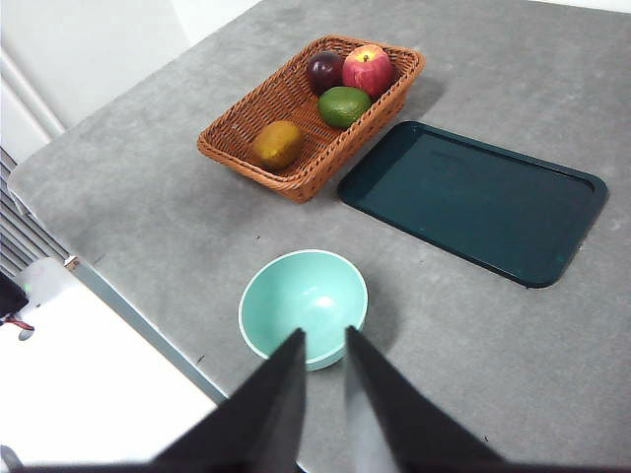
Operator: The plate at (473, 197) stays where it is. Does the dark purple fruit at (324, 69) need to be moved left or right to reach it?
Robot: right
Operator: State whether the plate at (473, 197) lies to the right or left of the brown wicker basket at (308, 177) as seen in the image.
Robot: right
Operator: For the green fruit at (344, 103) to reach the location of the dark purple fruit at (324, 69), what distances along the camera's left/right, up/down and forward/back are needed? I need it in metres. Positive means right and up and forward.
Robot: -0.025, 0.061, 0.046
Operator: Regarding the picture, is the red apple down or up from the bowl at (303, 304)?
Robot: up
Operator: Consider the plate at (473, 197). Is the golden fruit to its right or its left in the image?
Robot: left
Operator: What is the camera-frame offset (left/right, up/down, forward/back) of the golden fruit at (278, 145) relative to the red apple at (367, 67)? I need it in metres. Count right and up and forward as positive.
Robot: -0.114, -0.108, -0.028
Operator: Answer up or down. In the frame, which way is the bowl at (303, 304) from the plate at (473, 197)?
Robot: down
